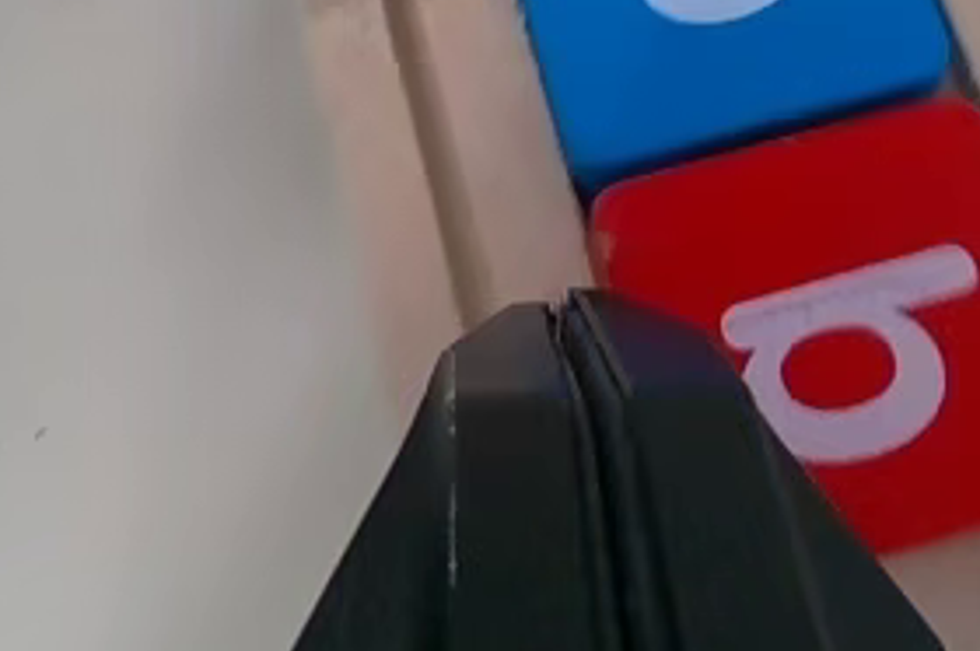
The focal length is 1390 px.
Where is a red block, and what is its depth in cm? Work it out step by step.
Position in the image: (855, 264)
Opposite edges: (774, 141), (936, 536)
Size in the image = sqrt((936 - 774)^2 + (536 - 141)^2) = 427 px
Actual size ≈ 3.3 cm
Depth = focal length * actual size / size in the image = 1390 * 3.3 / 427 = 10.7 cm
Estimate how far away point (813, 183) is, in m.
0.111
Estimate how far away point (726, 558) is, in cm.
6.6
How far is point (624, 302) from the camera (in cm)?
10.1
